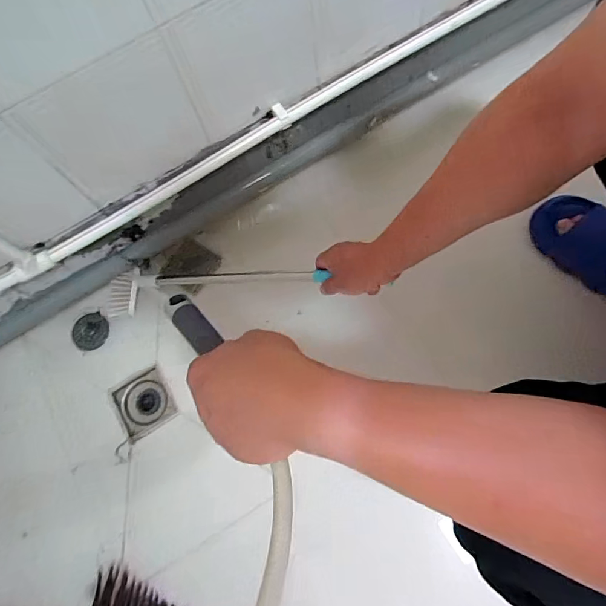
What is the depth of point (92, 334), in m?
0.755
